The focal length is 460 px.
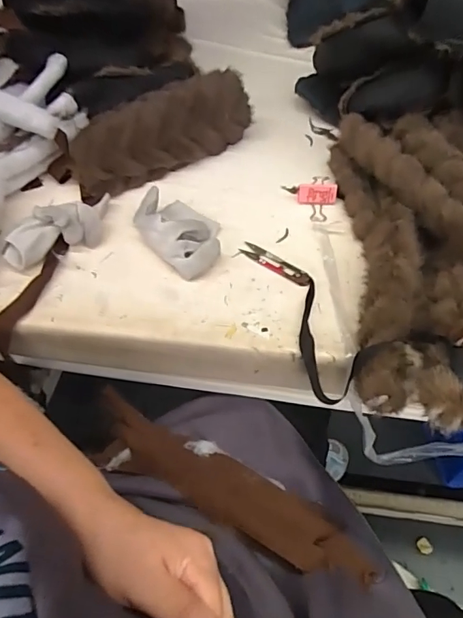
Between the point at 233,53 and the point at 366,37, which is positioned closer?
the point at 366,37

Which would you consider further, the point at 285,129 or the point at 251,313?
the point at 285,129

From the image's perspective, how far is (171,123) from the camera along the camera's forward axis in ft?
2.171

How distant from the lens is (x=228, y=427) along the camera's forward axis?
0.543 metres

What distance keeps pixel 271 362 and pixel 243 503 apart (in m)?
0.158

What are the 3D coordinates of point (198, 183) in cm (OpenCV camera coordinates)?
(-5.1, -19.2, 69.7)

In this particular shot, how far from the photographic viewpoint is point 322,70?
70.3 centimetres

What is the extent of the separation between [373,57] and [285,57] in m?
0.370

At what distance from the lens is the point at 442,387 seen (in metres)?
0.372

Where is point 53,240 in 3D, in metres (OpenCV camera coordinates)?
(-0.225, -0.087, 0.577)

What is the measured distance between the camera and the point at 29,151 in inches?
25.12

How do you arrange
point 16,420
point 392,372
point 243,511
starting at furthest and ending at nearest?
point 243,511 > point 392,372 > point 16,420

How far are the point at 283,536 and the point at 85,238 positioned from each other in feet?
1.430

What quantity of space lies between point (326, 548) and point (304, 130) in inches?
25.18

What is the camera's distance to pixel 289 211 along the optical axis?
635mm

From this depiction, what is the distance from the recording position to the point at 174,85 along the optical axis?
712 millimetres

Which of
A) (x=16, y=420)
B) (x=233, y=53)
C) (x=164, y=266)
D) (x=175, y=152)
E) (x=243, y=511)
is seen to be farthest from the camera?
(x=233, y=53)

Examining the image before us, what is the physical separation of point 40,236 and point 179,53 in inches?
19.34

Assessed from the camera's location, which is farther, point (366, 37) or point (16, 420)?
point (366, 37)

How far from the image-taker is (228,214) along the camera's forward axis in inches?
25.17

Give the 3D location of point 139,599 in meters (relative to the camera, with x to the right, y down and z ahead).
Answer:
(-0.055, 0.172, 0.274)

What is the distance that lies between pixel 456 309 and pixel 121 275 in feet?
1.238

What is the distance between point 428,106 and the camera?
604 mm
